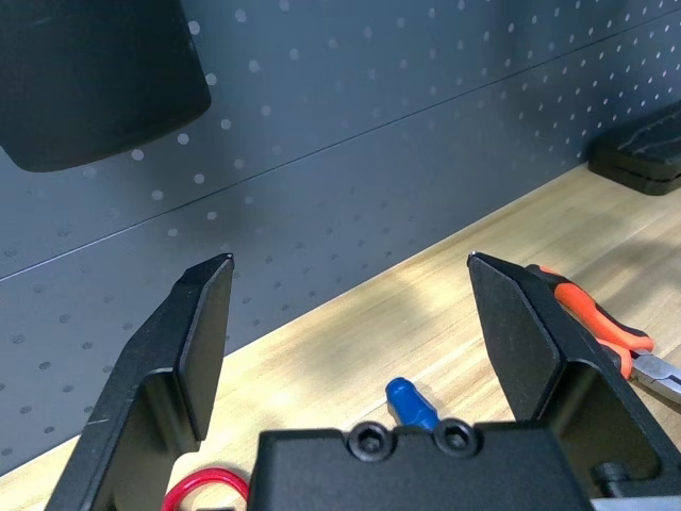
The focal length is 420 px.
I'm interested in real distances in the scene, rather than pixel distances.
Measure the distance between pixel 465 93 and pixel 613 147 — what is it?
0.723 feet

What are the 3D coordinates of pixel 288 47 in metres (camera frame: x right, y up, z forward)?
(-0.028, 0.116, 0.231)

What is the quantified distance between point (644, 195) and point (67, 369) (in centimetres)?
51.1

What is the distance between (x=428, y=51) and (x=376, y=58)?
0.143ft

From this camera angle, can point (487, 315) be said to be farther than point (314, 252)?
No

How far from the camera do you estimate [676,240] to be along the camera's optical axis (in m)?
0.357

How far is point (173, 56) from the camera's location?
118 millimetres

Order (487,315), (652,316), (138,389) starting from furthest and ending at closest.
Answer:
(652,316) > (487,315) > (138,389)

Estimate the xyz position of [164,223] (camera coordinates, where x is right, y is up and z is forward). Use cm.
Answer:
(-10.1, 2.0, 24.0)

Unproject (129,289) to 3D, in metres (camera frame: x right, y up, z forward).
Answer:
(-0.125, -0.019, 0.247)

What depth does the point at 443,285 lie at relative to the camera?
35.2cm

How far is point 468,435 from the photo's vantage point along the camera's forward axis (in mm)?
61

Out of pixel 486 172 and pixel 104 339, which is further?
pixel 486 172

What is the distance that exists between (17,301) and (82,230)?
0.051m

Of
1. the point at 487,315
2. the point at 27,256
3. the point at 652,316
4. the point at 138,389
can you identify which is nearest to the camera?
the point at 138,389

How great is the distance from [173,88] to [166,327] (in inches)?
2.83

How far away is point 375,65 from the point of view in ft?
0.869

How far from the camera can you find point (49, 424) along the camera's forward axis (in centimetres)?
26.1

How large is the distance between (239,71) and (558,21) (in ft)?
0.902

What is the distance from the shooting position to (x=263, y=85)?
0.233 m

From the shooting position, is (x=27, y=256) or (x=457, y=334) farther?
(x=457, y=334)

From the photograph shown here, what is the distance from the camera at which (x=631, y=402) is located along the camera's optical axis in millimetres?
72

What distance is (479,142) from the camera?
0.352m
